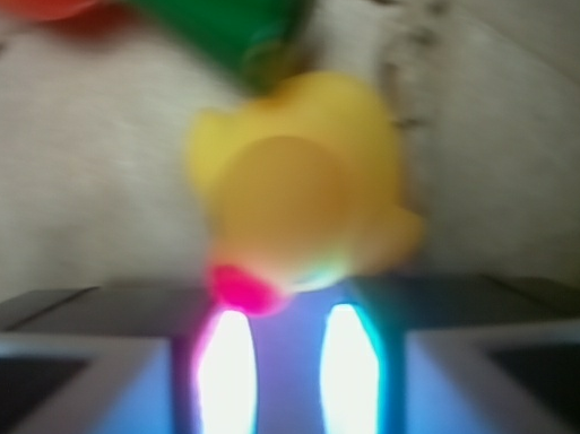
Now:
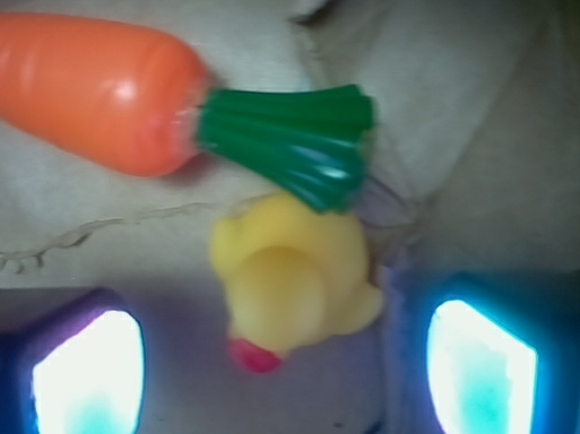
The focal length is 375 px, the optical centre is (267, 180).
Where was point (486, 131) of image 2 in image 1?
out of view
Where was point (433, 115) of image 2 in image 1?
out of view
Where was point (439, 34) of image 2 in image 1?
out of view
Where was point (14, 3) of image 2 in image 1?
out of view
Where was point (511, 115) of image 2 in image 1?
out of view
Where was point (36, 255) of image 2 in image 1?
out of view
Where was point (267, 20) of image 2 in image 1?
out of view
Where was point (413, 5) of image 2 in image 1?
out of view
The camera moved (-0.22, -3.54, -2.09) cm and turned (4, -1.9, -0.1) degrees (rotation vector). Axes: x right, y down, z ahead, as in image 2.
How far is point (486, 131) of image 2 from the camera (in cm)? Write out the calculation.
Match in image 1: out of view, so can't triangulate
Depth ≈ 7.9 cm
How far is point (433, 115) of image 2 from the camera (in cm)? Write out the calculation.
Match in image 1: out of view, so can't triangulate
Depth ≈ 8.0 cm
